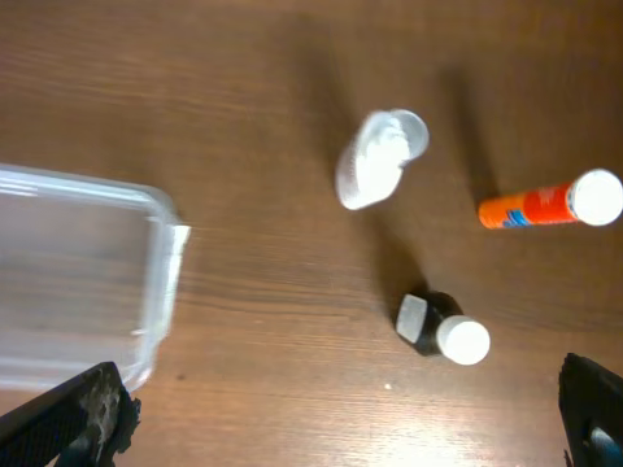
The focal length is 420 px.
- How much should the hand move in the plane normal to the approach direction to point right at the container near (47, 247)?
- left: 234 mm; down: 86 mm
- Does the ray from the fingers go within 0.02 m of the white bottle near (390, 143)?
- nope
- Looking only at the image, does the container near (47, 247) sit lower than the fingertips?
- nope
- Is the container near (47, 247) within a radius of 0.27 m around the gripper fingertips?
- nope
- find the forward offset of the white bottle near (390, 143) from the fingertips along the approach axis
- 185 mm
